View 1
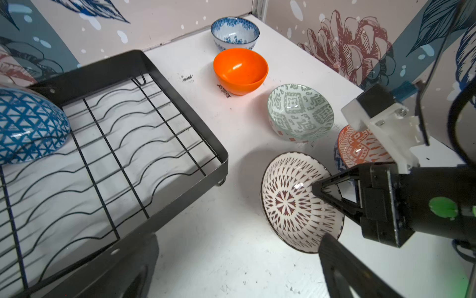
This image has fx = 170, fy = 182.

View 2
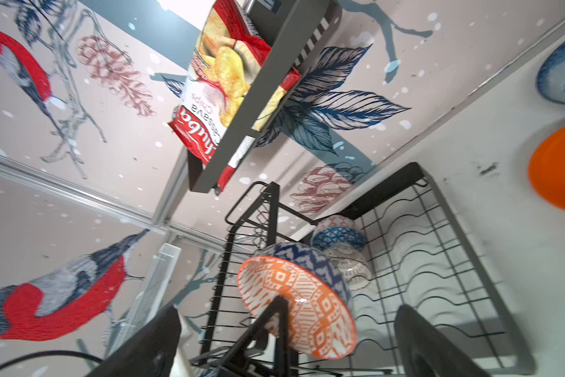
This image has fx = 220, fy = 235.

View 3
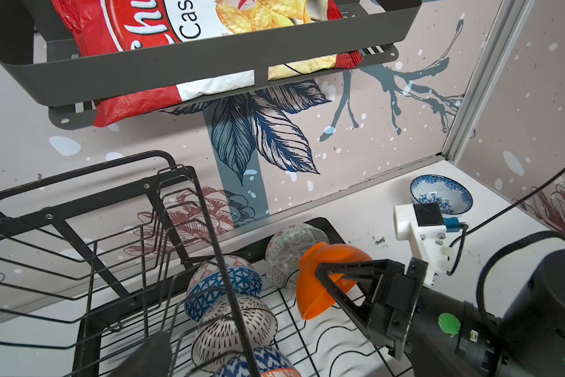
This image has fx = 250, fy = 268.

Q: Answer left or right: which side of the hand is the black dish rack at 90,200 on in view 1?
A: left
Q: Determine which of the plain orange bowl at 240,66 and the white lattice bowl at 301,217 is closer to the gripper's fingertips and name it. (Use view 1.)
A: the white lattice bowl
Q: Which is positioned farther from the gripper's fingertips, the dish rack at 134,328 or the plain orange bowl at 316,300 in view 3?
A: the dish rack
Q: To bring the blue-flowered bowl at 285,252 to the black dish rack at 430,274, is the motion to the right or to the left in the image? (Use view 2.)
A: right
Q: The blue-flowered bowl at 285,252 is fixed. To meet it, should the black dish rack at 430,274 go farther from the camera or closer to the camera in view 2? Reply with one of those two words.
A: closer
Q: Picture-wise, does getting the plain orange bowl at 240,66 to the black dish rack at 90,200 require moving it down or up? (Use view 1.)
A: down
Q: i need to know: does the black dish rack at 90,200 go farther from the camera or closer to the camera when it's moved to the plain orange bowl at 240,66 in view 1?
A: farther
